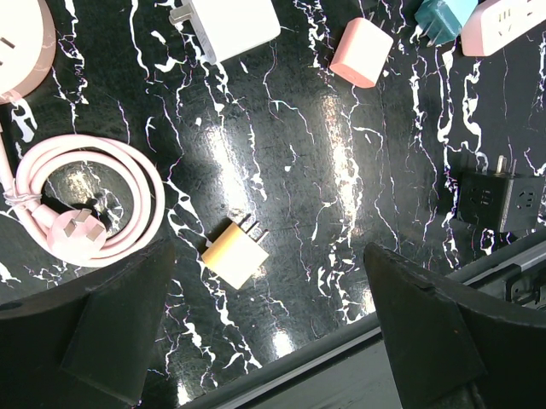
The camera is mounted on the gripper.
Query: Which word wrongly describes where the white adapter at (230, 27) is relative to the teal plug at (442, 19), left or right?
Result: right
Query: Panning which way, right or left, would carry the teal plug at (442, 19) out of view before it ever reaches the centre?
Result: left
